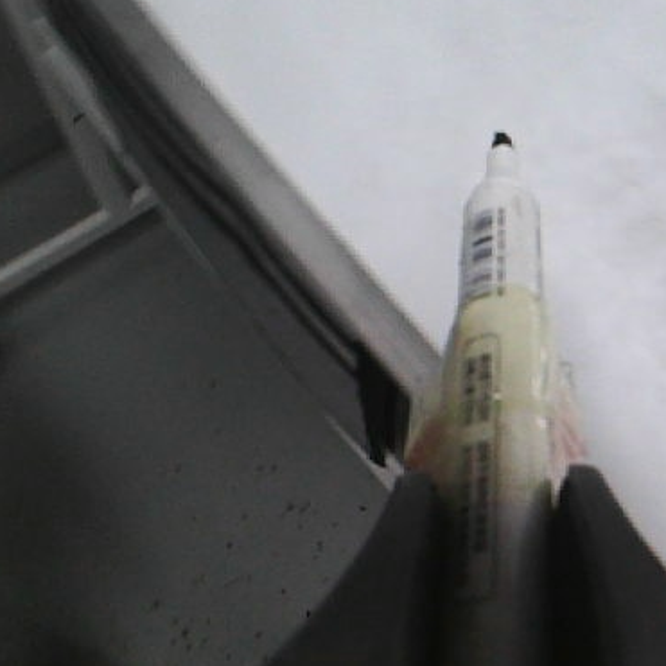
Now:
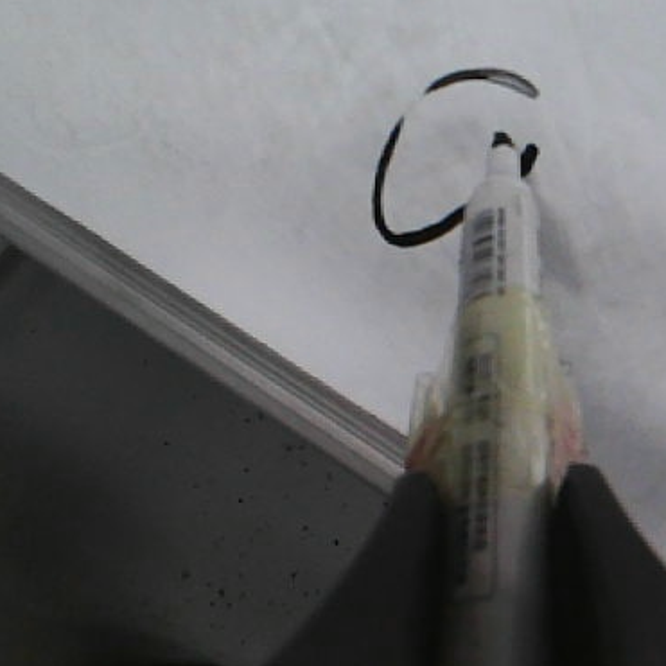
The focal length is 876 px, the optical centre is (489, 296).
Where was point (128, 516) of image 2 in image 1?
[120, 527]
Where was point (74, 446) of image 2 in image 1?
[93, 444]
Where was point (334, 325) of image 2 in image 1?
hidden
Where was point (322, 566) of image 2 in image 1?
[287, 634]
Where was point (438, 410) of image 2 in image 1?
moved
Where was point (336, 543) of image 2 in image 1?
[308, 615]
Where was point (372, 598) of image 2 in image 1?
on the gripper
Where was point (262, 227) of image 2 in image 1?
hidden
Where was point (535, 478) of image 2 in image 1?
moved
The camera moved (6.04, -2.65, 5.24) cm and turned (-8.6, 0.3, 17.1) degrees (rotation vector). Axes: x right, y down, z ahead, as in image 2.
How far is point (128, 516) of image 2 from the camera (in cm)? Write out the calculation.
Same point in image 1: (120, 527)
Lens distortion: small
With the camera's turn undone = (120, 527) rotated by (8.6, -0.3, -17.1) degrees = (190, 487)
Shift in x = 190 - 128 = 62 px
Pixels from centre = 190 - 489 = -299 px
Depth = (focal length × move right - pixels from centre × move ahead) / shift = (876 × 6.04 - (-299) × 5.24) / 62 = (5291.04 - (-1566.76)) / 62 = 6857.8 / 62 = 110.6 cm
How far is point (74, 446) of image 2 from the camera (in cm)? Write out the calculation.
Same point in image 1: (93, 444)
Lens distortion: small
With the camera's turn undone = (93, 444) rotated by (8.6, -0.3, -17.1) degrees = (137, 421)
Shift in x = 137 - 74 = 63 px
Pixels from centre = 137 - 489 = -352 px
Depth = (focal length × move right - pixels from centre × move ahead) / shift = (876 × 6.04 - (-352) × 5.24) / 63 = (5291.04 - (-1844.48)) / 63 = 7135.52 / 63 = 113.3 cm
